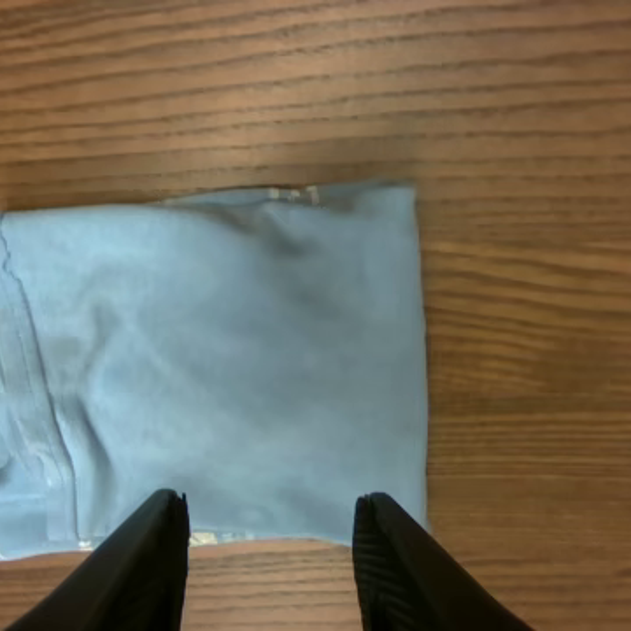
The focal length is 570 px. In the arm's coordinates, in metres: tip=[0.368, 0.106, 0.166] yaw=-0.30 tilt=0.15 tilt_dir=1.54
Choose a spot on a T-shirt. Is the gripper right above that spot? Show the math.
T-shirt: at (2, 370)
Spot straight below the gripper: (285, 287)
Gap right in the picture ~ -0.134 m
Gap up in the picture ~ -0.041 m
Picture right, in the arm's axes = (cos(yaw), sin(yaw)) = (cos(-0.30), sin(-0.30)) = (0.955, -0.296)
Picture up, in the arm's axes = (-sin(yaw), cos(yaw)) = (0.296, 0.955)
Move = gap right * picture right + gap up * picture up = -0.134 * (0.955, -0.296) + (-0.041) * (0.296, 0.955) = (-0.140, 0.001) m
New position = tip + move = (0.368, 0.106) + (-0.140, 0.001) = (0.228, 0.107) m
Distance to move = sqrt((-0.140)**2 + 0.001**2) = 0.140 m
Lined up (within 0.02 m)? 0.140 >= 0.02, so no
